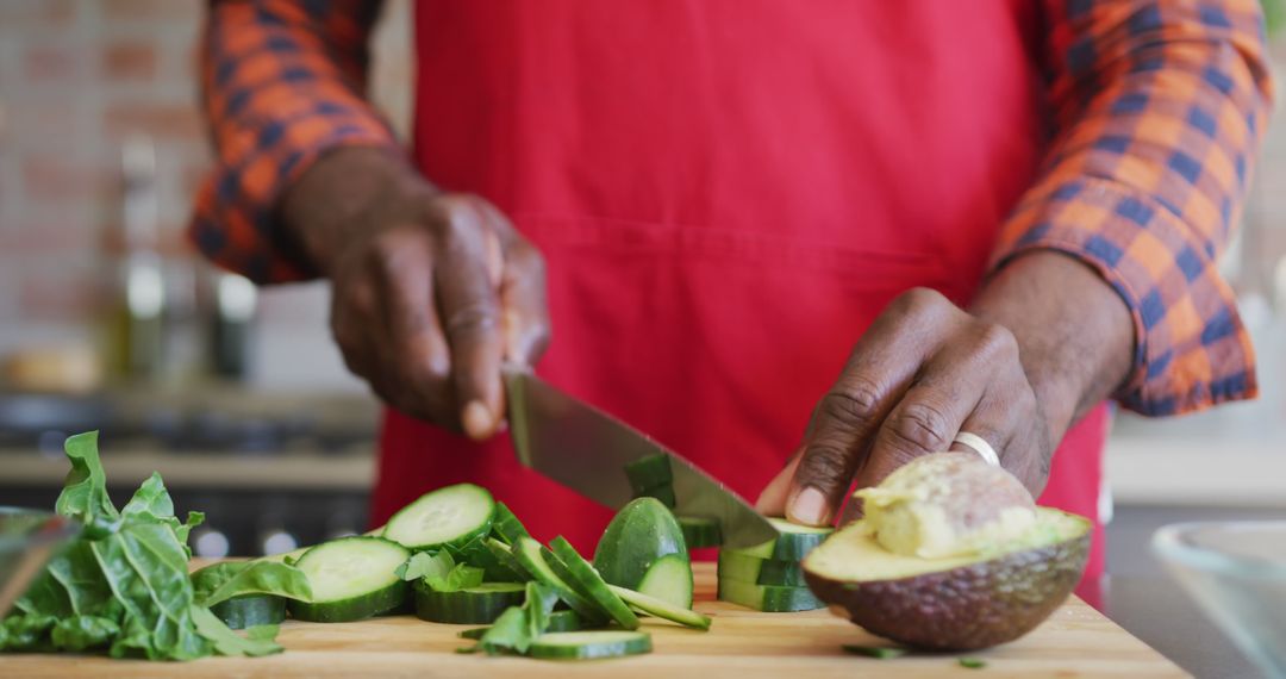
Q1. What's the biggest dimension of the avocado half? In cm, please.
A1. From one end to the other, the avocado half is roughly 9.6 cm.

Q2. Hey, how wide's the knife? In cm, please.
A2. Width-wise, the knife comes in at 3.9 cm.

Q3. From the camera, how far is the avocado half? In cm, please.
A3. The image puts the avocado half at a depth of 81.6 cm.

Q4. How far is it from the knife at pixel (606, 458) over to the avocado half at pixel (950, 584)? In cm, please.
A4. The knife at pixel (606, 458) and the avocado half at pixel (950, 584) are 27.9 cm apart.

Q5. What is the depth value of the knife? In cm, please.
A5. Relative to the camera, the knife sits at a depth of 106.2 cm.

